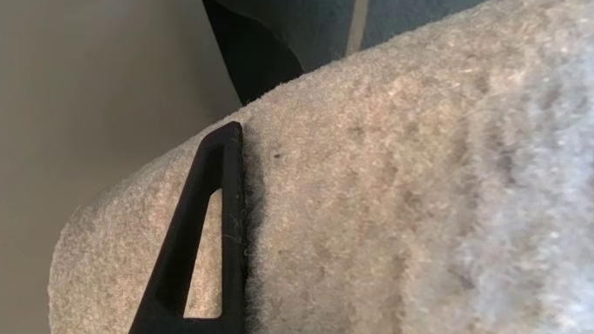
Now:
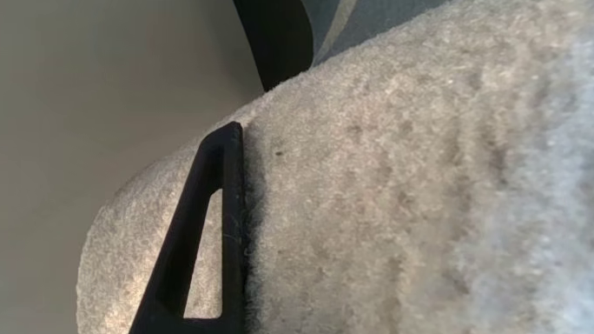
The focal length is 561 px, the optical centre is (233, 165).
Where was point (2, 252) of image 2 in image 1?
out of view
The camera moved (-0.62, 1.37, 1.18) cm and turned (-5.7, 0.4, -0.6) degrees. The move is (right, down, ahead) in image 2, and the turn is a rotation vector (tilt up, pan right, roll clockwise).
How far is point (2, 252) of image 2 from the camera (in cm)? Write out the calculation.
Same point in image 1: out of view, so can't triangulate
Depth by eye ≈ 29.6 cm
